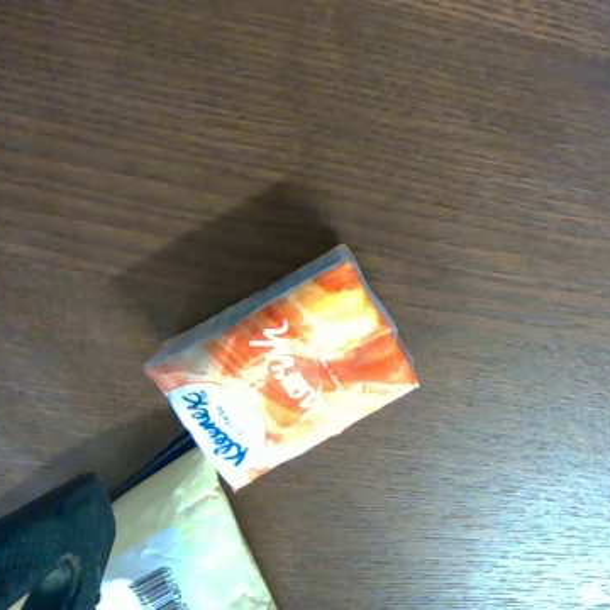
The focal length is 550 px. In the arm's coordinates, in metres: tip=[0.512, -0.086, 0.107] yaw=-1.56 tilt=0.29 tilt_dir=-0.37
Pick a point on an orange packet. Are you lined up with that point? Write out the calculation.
Orange packet: pixel (292, 365)
Going straight down, the gripper lands at: (354, 363)
Offset right in the picture ≈ -0.019 m
Offset up in the picture ≈ 0.000 m
Picture right, in the arm's axes = (cos(yaw), sin(yaw)) = (cos(-1.56), sin(-1.56)) = (0.011, -1.000)
Picture up, in the arm's axes = (-sin(yaw), cos(yaw)) = (1.000, 0.011)
Move = offset right · picture right + offset up · picture up = -0.019 · (0.011, -1.000) + 0.000 · (1.000, 0.011) = (0.000, 0.019) m
Target = tip + move = (0.512, -0.086) + (0.000, 0.019) = (0.512, -0.067) m
Length of the move = √(0.000² + 0.019²) = 0.019 m
Lined up (within 0.02 m)? 0.019 < 0.02, so yes
